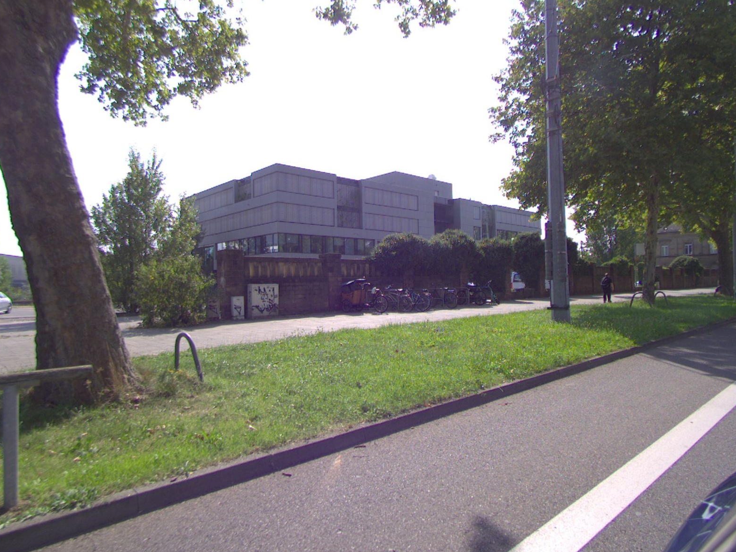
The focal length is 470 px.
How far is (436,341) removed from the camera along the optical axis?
9423 millimetres

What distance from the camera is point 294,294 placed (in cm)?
1825

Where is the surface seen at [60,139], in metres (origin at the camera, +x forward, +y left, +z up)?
(4.89, 3.35, 1.43)

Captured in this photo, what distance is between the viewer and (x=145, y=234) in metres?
26.6

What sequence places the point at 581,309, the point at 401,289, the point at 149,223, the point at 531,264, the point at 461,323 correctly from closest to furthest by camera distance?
the point at 461,323 < the point at 581,309 < the point at 401,289 < the point at 149,223 < the point at 531,264

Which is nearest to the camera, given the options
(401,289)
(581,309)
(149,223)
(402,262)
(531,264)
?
(581,309)

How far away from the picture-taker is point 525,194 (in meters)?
19.9

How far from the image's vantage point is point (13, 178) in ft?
15.4

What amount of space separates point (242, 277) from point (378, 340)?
332 inches

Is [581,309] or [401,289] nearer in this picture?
[581,309]

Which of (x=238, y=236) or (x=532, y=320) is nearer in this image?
(x=532, y=320)

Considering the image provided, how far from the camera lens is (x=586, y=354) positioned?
7.97 metres

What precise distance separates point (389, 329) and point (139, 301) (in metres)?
7.99

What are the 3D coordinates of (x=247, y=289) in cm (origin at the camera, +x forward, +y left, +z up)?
(1672, 436, -48)

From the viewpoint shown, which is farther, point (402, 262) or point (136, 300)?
point (402, 262)

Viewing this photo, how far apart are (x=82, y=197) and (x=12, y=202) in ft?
2.13

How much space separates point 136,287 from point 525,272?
25.9 metres

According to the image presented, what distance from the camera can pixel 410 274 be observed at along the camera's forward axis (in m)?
23.0

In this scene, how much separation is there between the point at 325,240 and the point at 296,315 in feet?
155

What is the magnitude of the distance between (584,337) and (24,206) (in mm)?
9123

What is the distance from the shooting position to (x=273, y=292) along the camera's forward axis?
1700 cm

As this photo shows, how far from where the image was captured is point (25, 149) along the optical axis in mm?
4655

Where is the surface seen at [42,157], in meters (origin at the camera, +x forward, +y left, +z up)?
(4.73, 3.44, 1.20)
